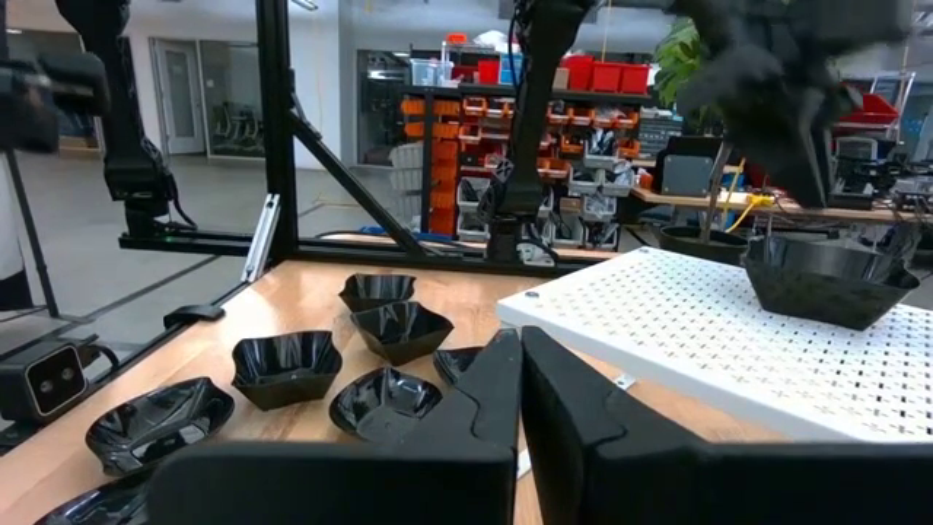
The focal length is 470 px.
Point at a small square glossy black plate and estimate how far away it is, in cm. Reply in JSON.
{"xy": [387, 400], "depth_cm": 39.0}
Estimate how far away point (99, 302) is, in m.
2.599
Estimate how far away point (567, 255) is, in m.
0.859
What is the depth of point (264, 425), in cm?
37.5
